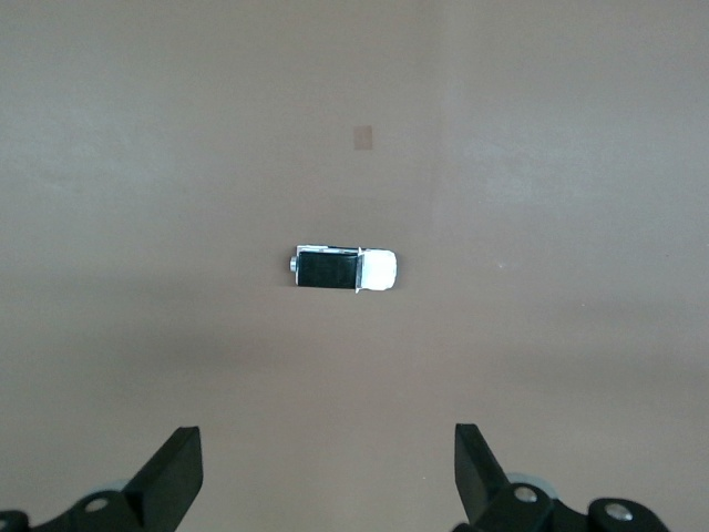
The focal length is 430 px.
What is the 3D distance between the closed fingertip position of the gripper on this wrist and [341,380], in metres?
0.43

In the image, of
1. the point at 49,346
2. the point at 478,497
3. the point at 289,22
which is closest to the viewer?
the point at 478,497

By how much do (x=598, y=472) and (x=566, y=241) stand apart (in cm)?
34.3

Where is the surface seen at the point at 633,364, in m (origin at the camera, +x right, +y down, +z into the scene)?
(0.384, 0.130, 0.595)

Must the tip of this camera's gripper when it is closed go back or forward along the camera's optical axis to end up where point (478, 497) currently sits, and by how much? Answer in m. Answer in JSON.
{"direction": "back", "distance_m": 0.043}

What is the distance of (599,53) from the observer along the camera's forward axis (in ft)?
1.76

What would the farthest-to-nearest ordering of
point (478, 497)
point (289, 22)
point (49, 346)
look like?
point (49, 346) > point (289, 22) > point (478, 497)

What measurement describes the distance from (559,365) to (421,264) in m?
0.24

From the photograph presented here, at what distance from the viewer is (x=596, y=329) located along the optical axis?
586 mm

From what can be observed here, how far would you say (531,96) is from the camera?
0.54 meters

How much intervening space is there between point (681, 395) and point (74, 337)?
33.06 inches

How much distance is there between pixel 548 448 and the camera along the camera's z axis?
60.8cm

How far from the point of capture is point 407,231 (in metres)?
0.56

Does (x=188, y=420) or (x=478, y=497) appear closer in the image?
(x=478, y=497)

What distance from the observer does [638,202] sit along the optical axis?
0.56 meters

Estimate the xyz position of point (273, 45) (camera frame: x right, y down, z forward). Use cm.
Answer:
(-10.4, -27.6, 52.3)

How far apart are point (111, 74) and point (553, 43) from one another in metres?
0.55

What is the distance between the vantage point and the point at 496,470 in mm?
117

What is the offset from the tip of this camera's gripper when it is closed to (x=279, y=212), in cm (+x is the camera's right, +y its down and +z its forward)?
(-9.0, -13.8, 38.8)

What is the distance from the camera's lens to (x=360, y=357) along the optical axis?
0.58m

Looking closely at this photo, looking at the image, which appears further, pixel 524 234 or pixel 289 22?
pixel 524 234

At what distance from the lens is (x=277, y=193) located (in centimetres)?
54.9

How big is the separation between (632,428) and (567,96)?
0.47 metres

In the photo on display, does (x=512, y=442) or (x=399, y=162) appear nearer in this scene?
(x=399, y=162)

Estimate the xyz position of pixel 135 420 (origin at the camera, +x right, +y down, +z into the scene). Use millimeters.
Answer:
(-304, 205, 583)

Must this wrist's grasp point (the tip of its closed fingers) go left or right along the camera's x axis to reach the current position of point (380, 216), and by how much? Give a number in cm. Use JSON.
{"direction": "right", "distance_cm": 4.0}

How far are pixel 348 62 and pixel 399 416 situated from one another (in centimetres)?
46.9
